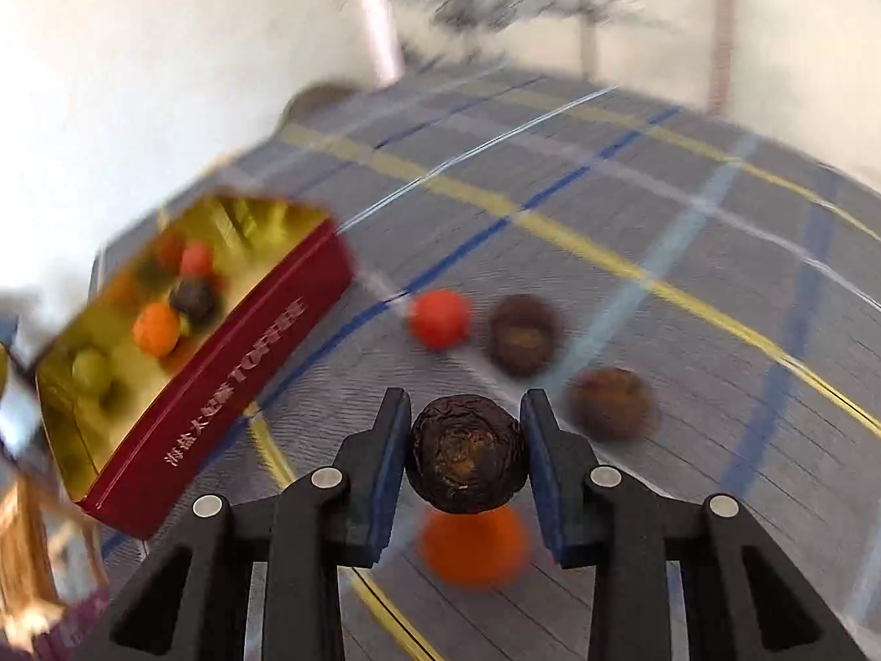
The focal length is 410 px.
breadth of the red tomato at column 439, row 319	3.3 centimetres
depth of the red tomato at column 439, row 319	19.7 centimetres
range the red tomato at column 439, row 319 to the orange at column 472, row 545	10.9 centimetres
